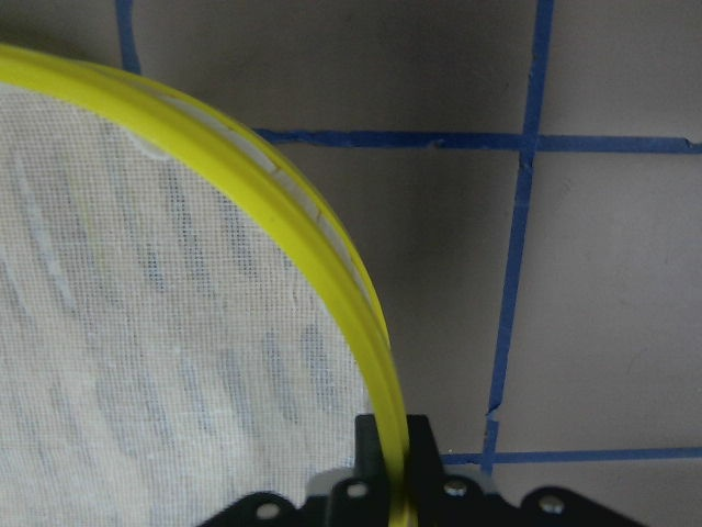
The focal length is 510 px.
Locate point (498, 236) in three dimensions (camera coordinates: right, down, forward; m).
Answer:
(0.095, -0.018, 0.335)

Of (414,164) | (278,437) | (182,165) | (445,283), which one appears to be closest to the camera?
(182,165)

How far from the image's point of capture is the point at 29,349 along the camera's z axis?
6.18 inches

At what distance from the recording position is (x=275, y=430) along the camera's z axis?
0.545 feet

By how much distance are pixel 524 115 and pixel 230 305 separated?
23.4 centimetres

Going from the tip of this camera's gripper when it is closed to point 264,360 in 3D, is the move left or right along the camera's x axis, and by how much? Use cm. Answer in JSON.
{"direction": "left", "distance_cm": 3.9}

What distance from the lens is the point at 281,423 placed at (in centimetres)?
16.5

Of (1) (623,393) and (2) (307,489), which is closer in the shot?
(2) (307,489)

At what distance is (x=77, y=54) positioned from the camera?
287 mm

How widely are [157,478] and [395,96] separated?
23.5 centimetres

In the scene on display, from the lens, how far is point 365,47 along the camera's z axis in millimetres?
294

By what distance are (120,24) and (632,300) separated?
36.9 cm

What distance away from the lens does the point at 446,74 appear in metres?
0.300

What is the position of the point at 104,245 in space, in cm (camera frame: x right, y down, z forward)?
(-7.3, -0.5, 14.9)

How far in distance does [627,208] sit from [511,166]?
0.085 m

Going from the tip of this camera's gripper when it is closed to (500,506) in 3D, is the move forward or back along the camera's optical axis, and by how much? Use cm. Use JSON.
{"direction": "back", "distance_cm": 5.0}

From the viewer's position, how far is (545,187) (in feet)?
1.069

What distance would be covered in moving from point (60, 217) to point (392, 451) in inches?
4.47

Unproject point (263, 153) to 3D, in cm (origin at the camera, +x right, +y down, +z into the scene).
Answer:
(-2.4, -2.9, 13.6)

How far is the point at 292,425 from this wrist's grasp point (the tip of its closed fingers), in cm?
3.2

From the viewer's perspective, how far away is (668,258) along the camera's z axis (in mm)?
346

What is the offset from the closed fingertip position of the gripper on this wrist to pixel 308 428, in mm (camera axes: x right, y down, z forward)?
(-26, -4, 5)

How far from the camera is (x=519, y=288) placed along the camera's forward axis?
348 millimetres

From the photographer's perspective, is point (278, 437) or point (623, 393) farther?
point (623, 393)

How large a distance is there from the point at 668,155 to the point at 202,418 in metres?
0.318

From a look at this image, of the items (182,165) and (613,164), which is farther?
(613,164)

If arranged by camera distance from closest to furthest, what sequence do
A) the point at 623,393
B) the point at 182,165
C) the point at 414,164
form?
the point at 182,165, the point at 414,164, the point at 623,393
